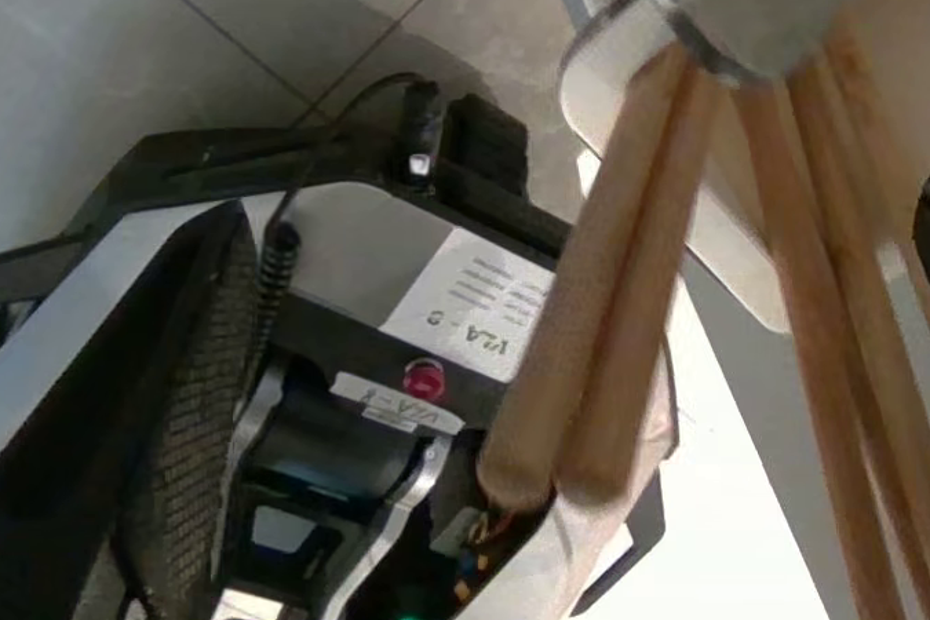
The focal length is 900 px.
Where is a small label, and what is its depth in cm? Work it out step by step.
Pixel: (393, 408)
Opposite edges: (331, 385), (458, 431)
Apparent span = √((458 - 331)² + (431 - 385)²) = 135 px
Actual span ≈ 10.0 cm
Depth = focal length · actual span / apparent span = 900 · 10.0 / 135 = 66.7 cm
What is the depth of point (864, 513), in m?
0.134
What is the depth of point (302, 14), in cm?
72.7
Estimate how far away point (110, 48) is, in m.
0.733
